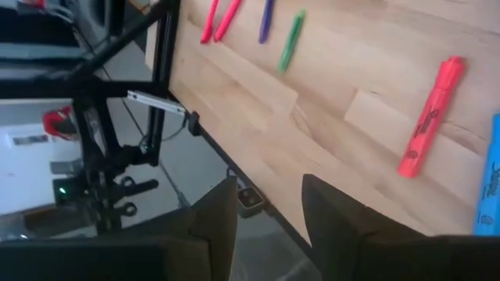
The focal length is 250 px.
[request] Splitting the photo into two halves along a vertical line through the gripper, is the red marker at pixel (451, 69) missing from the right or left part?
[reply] left
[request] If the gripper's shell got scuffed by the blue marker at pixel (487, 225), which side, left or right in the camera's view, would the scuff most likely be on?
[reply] right
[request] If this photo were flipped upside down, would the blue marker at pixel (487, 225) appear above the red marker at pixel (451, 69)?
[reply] yes
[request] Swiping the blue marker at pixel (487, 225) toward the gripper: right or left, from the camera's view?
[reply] left
